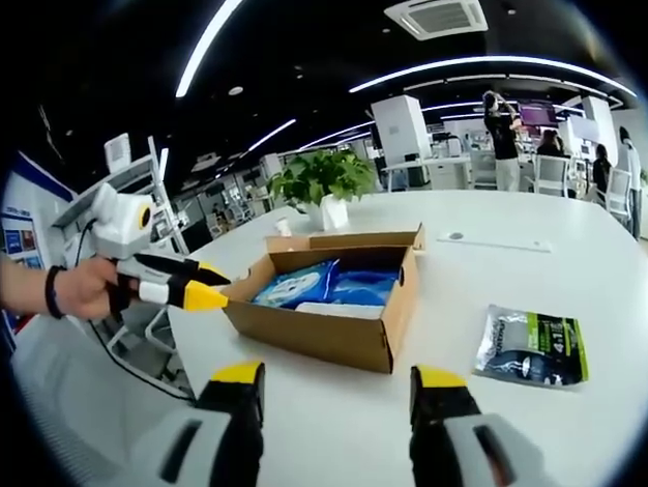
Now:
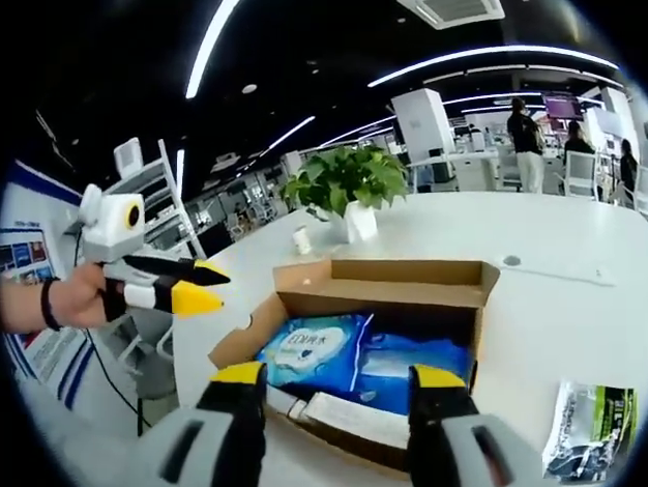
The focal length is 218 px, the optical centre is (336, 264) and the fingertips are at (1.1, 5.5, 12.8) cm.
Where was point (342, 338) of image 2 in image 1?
[317, 276]
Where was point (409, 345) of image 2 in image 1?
[363, 274]
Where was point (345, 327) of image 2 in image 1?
[319, 271]
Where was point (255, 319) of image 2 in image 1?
[252, 272]
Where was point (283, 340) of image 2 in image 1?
[273, 288]
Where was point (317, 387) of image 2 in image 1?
[301, 301]
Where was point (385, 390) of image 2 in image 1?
[348, 296]
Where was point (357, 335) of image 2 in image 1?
[328, 270]
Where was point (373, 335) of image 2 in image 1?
[339, 273]
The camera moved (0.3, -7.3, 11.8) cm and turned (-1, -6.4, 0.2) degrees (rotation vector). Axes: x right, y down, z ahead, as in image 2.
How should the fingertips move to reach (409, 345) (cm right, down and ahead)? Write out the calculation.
Match in image 1: (363, 274)
Lens distortion: too large to triangulate
Estimated depth ~ 20.3 cm
Right of the camera ~ 7.4 cm
Down from the camera ~ 8.2 cm
From the fingertips = (right, down, depth) - fingertips = (7.4, 8.2, 20.3) - (1.1, 5.5, 12.8) = (6.3, 2.7, 7.5) cm
Would the fingertips close on that exact spot? no
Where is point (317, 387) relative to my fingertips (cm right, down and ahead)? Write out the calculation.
Match in image 1: (301, 301)
Lens distortion: too large to triangulate
Estimated depth ~ 19.0 cm
Right of the camera ~ -1.9 cm
Down from the camera ~ 12.0 cm
From the fingertips = (right, down, depth) - fingertips = (-1.9, 12.0, 19.0) - (1.1, 5.5, 12.8) = (-3.0, 6.5, 6.2) cm
Would the fingertips close on that exact spot? no
